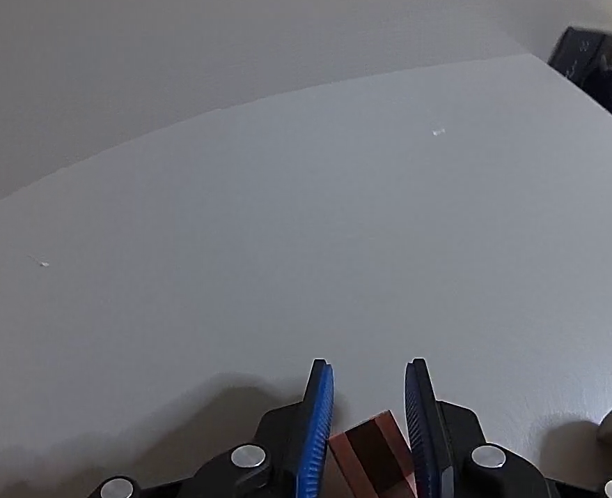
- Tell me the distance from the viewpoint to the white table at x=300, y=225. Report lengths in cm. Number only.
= 18.3
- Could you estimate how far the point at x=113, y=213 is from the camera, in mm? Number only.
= 178
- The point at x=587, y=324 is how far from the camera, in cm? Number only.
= 16.3
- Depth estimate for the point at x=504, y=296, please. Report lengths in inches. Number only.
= 6.7
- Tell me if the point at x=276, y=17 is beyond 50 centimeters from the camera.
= No.
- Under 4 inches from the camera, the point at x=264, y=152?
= No.
